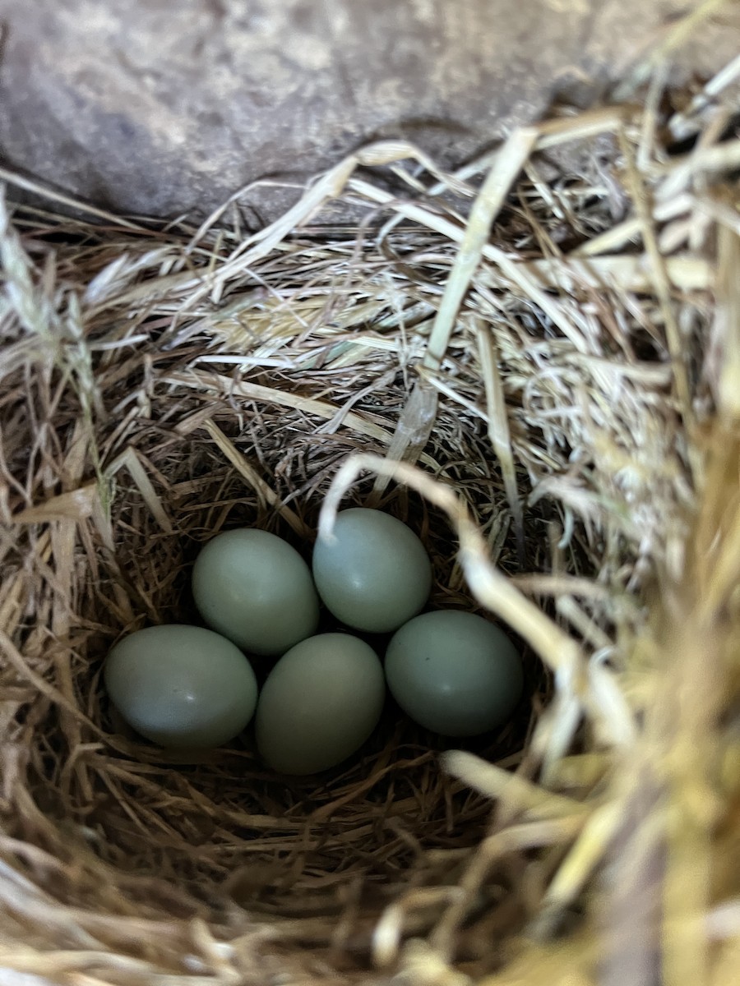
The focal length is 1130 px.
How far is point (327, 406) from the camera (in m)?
0.157
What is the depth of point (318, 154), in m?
0.134
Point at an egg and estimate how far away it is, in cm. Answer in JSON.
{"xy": [181, 685], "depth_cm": 14.5}
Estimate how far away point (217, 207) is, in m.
0.140
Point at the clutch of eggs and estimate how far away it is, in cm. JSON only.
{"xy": [314, 667], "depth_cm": 14.9}
